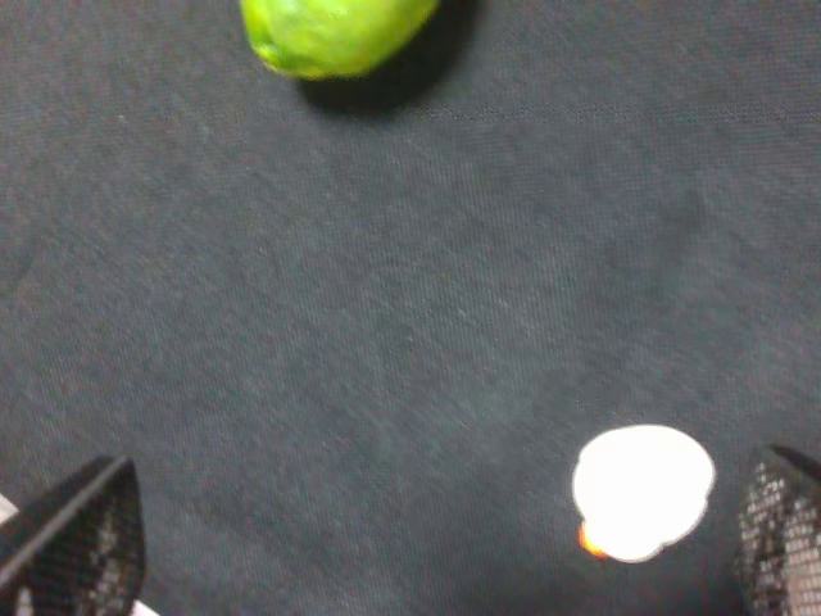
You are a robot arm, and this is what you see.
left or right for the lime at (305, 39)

The lime at (305, 39)? left.

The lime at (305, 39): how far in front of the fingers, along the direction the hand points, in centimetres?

15.1 centimetres forward.

